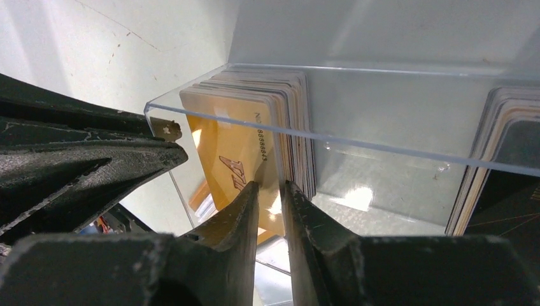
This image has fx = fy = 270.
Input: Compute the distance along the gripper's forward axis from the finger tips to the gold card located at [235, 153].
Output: About 9 millimeters.
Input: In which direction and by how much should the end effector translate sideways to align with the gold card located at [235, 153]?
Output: Left 18 millimeters.
